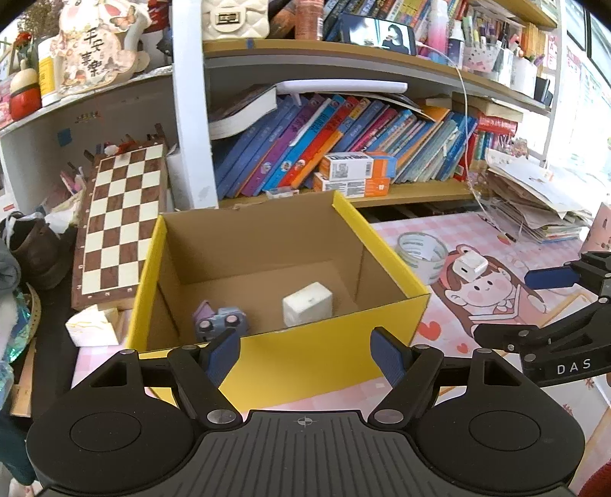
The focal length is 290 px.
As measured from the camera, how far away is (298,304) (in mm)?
307

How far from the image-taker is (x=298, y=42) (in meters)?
0.33

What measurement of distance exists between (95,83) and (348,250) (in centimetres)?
43.4

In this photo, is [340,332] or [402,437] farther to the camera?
[340,332]

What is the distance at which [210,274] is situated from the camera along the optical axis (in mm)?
393

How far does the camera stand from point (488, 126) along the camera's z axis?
608mm

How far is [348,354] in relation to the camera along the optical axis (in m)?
0.23

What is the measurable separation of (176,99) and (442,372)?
1.391 ft

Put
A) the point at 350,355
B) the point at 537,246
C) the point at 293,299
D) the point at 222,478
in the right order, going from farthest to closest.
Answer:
the point at 537,246
the point at 293,299
the point at 350,355
the point at 222,478

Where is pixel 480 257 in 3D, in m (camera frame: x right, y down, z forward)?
(0.293, -0.009, 0.416)

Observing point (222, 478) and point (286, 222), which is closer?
point (222, 478)

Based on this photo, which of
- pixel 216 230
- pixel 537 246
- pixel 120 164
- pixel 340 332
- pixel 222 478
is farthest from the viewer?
pixel 537 246

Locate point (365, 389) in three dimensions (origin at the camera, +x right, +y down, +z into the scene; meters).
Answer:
(0.061, 0.130, 0.270)

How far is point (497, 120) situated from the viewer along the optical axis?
60.0 cm

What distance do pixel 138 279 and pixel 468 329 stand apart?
1.443 feet

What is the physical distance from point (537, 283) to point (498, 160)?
62.6 centimetres

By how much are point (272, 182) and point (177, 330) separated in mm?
333

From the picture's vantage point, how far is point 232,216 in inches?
13.84

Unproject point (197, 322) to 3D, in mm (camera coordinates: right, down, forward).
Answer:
(-118, 64, 288)

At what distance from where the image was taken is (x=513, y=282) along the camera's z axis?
15.98 inches

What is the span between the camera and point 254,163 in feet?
1.63

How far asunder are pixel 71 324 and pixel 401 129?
67.3 centimetres

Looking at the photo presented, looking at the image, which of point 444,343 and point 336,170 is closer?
point 444,343
